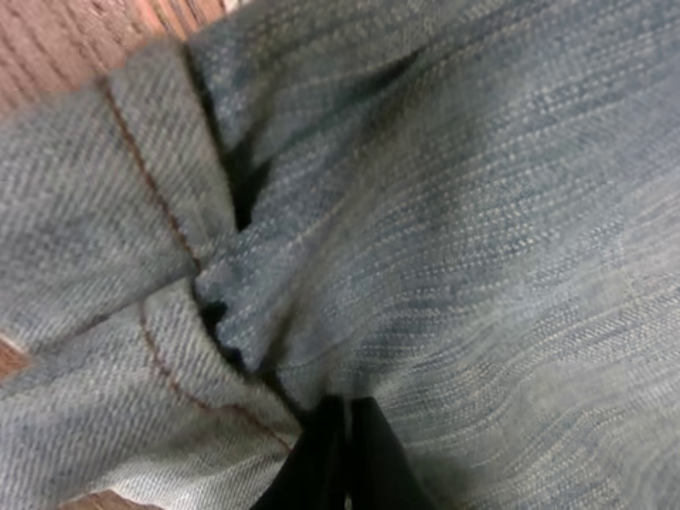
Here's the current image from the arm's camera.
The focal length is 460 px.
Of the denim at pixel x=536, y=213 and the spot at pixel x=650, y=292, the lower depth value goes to the denim at pixel x=536, y=213.
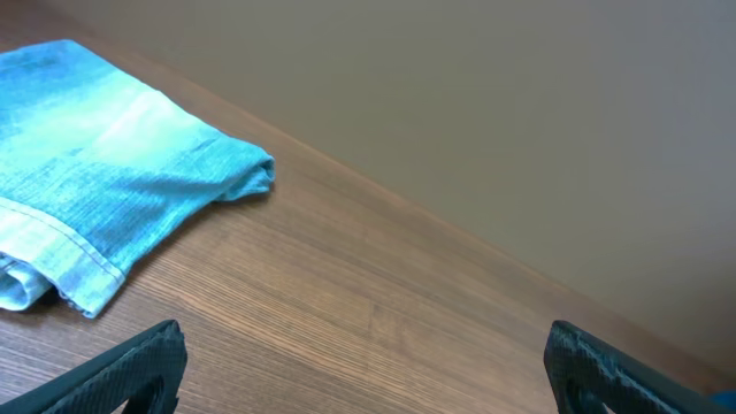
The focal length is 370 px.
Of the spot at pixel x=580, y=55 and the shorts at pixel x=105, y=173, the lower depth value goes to the shorts at pixel x=105, y=173.
